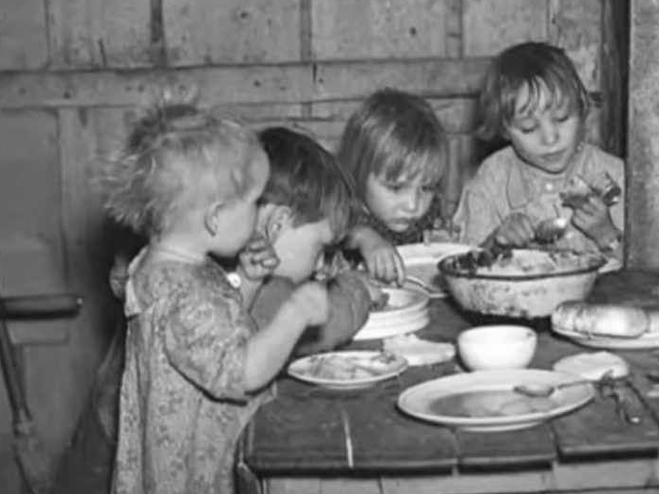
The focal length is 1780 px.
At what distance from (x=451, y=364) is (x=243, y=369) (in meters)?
0.38

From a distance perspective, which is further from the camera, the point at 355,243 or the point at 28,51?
the point at 28,51

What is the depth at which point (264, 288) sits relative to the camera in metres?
3.17

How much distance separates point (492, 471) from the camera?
2.48m

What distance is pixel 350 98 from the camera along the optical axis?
16.4ft

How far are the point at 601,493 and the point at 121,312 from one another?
9.52ft

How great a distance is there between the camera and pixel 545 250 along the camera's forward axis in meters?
3.45

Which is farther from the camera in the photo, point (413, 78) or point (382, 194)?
point (413, 78)

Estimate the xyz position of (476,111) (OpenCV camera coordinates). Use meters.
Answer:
(0.41, -0.38, 5.01)

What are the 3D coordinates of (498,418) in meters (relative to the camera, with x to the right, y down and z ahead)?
(0.23, 0.24, 2.47)

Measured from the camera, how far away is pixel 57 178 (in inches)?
202

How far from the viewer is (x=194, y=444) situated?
2.92 m

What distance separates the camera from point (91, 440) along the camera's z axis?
333 cm

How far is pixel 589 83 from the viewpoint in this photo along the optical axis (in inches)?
196

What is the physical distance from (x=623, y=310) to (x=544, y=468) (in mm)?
573

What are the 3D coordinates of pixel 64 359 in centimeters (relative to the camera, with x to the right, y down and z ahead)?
(-78, 33, 526)

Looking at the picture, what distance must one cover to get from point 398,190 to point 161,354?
126 cm

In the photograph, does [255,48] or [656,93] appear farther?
[255,48]

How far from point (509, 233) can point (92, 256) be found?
5.55 ft

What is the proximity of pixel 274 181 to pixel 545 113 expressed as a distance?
44.0 inches

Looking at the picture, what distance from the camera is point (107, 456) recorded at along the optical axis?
3305 millimetres
